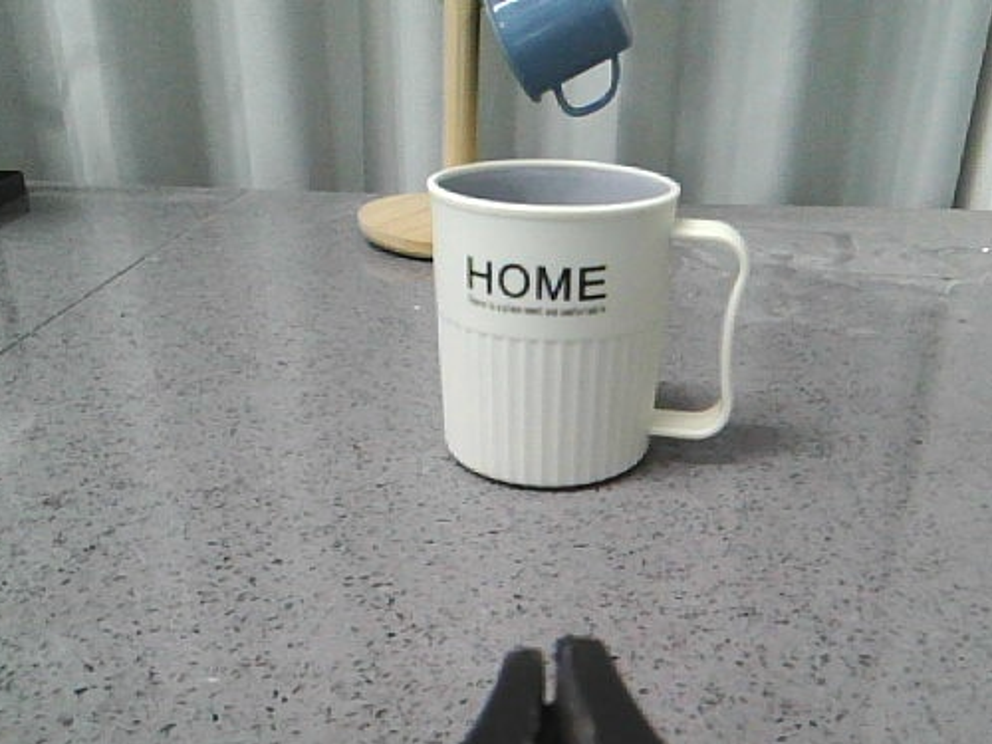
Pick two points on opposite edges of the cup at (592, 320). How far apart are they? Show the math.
Actual size: about 11.9 cm
Edge pixels: (583, 161), (603, 481)
Apparent size = sqrt((603 - 583)^2 + (481 - 161)^2) = 321 px
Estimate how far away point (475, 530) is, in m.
0.310
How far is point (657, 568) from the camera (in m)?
0.294
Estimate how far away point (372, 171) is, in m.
0.768
